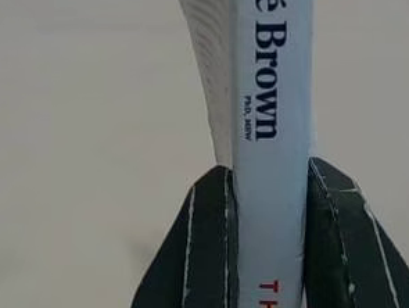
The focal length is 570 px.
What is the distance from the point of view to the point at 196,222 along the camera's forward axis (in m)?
0.09

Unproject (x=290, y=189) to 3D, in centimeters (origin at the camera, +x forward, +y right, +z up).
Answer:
(9.0, 1.4, -0.6)

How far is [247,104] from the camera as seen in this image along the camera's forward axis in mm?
85

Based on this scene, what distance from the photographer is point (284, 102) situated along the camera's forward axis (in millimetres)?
84

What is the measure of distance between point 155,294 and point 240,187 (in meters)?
0.02

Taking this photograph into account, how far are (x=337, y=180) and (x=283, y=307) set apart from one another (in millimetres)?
24

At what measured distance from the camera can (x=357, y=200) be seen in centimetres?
8.9

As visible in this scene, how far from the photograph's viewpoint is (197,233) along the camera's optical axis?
0.09 metres

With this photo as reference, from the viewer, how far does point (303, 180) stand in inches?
3.53

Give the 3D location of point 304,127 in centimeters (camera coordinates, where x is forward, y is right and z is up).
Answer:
(8.6, 1.5, 0.4)

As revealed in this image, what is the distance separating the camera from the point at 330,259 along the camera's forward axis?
0.08m

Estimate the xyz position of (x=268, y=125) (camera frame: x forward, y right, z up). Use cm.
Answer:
(8.6, 1.0, 0.4)

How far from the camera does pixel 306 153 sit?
0.288 ft

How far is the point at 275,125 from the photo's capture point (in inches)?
3.37

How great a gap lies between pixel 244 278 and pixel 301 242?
0.01 metres
